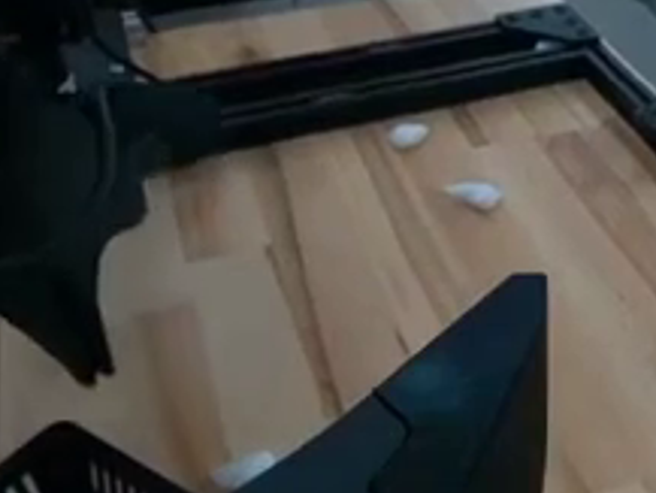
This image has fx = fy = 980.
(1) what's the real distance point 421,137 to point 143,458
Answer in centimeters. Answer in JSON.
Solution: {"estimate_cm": 27.6}
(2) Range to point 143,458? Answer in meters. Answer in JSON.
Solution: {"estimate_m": 0.478}
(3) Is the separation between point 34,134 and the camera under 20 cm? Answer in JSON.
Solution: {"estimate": false}
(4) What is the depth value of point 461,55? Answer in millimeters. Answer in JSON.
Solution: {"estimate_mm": 717}
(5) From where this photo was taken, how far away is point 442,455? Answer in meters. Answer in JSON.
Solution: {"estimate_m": 0.067}
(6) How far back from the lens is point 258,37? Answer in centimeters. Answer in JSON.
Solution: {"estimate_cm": 76.7}
